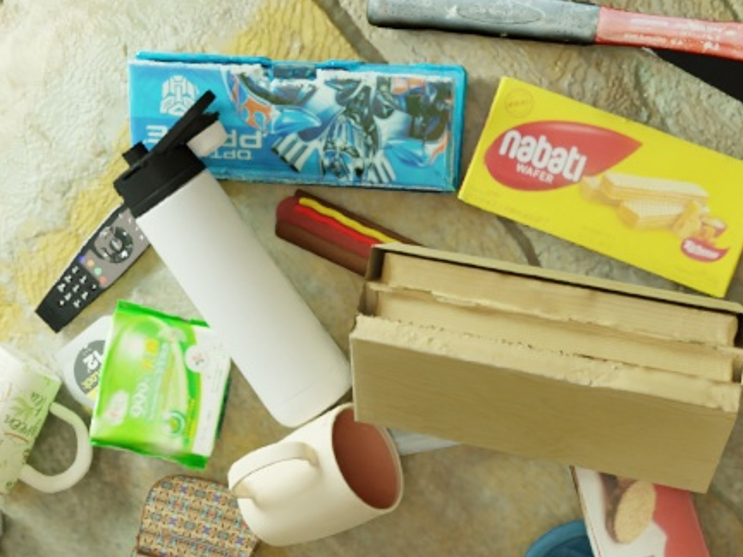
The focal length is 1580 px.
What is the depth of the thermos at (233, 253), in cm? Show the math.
Edge pixels: (162, 138), (305, 423)
Actual size across the line of sight ≈ 23.0 cm
Apparent size = √((305 − 162)² + (423 − 138)²) = 319 px
Distance from the camera = focal length × actual size / apparent size = 1580 × 23.0 / 319 = 113.9 cm
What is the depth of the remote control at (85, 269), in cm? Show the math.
Edge pixels: (40, 318), (135, 223)
Actual size across the line of sight ≈ 10.3 cm
Apparent size = √((135 − 40)² + (318 − 223)²) = 134 px
Distance from the camera = focal length × actual size / apparent size = 1580 × 10.3 / 134 = 121.4 cm
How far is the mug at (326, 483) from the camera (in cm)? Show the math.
Edge pixels: (242, 515), (395, 445)
Actual size across the line of sight ≈ 12.2 cm
Apparent size = √((395 − 242)² + (515 − 445)²) = 168 px
Distance from the camera = focal length × actual size / apparent size = 1580 × 12.2 / 168 = 114.7 cm
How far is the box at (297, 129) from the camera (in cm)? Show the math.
Edge pixels: (129, 112), (465, 127)
Actual size across the line of sight ≈ 24.2 cm
Apparent size = √((465 − 129)² + (127 − 112)²) = 336 px
Distance from the camera = focal length × actual size / apparent size = 1580 × 24.2 / 336 = 113.8 cm
